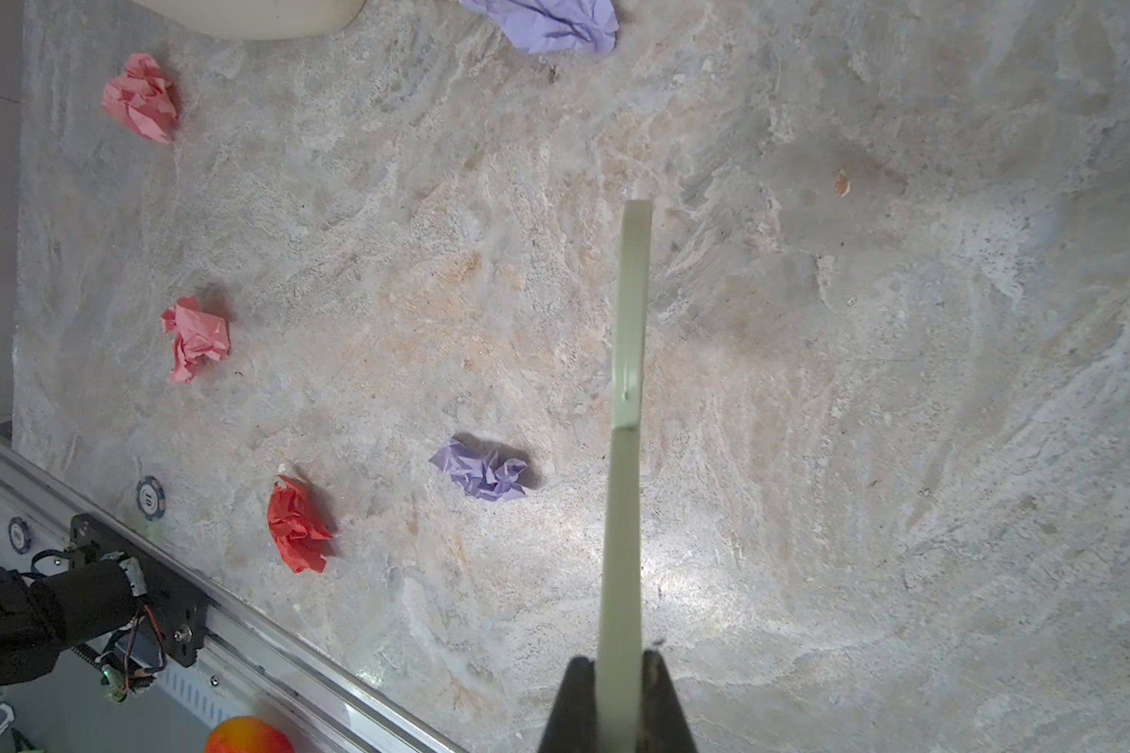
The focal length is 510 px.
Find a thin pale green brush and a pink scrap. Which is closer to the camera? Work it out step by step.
Thin pale green brush: at (621, 617), depth: about 8.7 cm
Pink scrap: at (199, 329), depth: about 41.1 cm
Compare the depths: 8.7 < 41.1
Closer: thin pale green brush
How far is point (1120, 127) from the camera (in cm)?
21.4
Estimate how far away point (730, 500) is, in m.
0.287
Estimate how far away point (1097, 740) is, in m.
0.234
